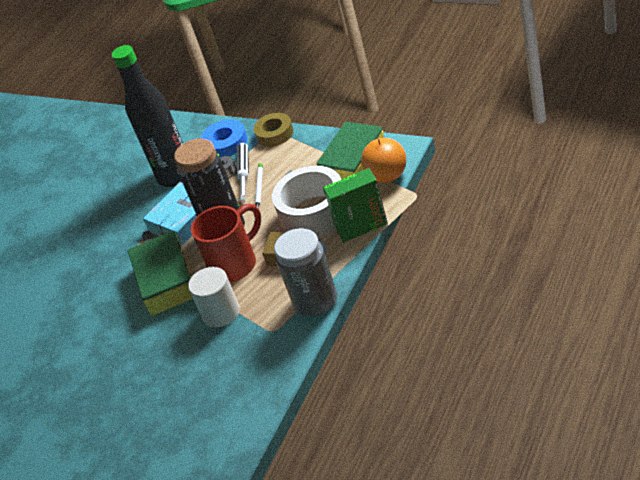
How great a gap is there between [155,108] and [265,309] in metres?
0.355

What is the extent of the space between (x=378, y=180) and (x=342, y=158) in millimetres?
74

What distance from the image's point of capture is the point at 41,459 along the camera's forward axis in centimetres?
132.2

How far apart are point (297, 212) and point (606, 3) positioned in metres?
1.555

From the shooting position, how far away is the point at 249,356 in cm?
136.2

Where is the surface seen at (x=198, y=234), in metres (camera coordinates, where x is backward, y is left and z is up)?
(-1.457, 0.164, 0.007)

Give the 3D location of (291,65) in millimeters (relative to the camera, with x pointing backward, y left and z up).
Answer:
(-3001, 79, 486)

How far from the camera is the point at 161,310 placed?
1.451 metres

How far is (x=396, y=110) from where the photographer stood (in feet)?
9.009

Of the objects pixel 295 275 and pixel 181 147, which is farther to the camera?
pixel 181 147

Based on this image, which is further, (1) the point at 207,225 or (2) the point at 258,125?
(2) the point at 258,125

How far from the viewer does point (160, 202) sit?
1.579 m

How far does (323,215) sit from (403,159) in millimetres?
145

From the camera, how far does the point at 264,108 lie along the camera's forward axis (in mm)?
2887

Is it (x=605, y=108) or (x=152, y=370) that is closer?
(x=152, y=370)

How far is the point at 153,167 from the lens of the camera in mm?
1627

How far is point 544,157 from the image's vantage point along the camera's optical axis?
249.1 cm
